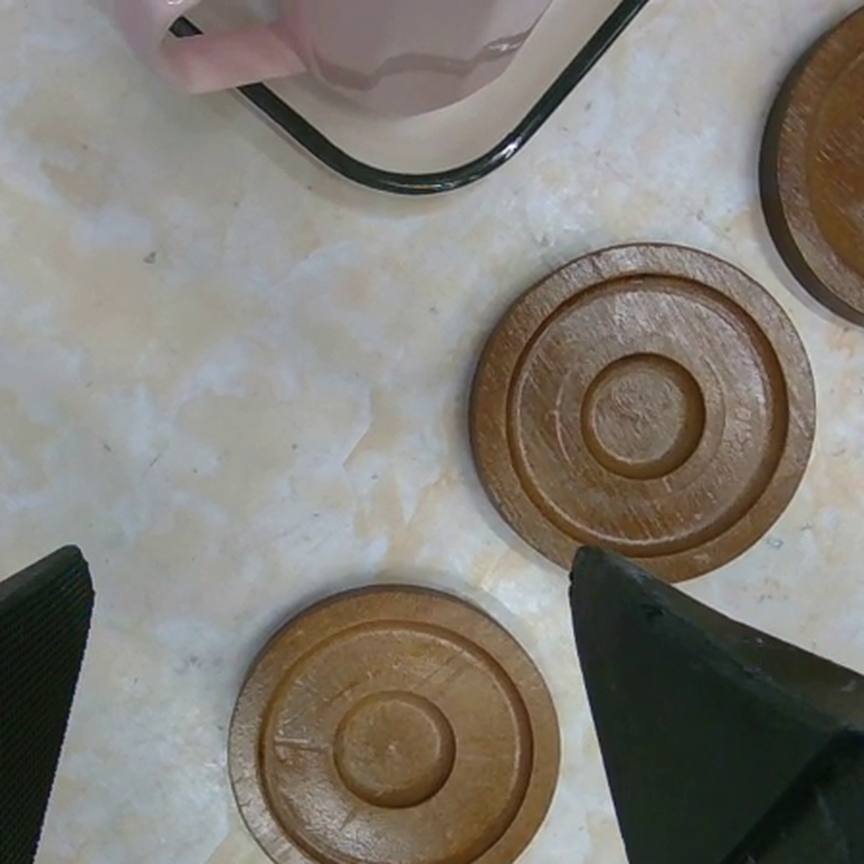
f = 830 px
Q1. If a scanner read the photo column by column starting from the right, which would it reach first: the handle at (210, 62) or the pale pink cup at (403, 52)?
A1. the pale pink cup

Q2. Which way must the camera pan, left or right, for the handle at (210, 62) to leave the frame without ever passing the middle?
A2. right

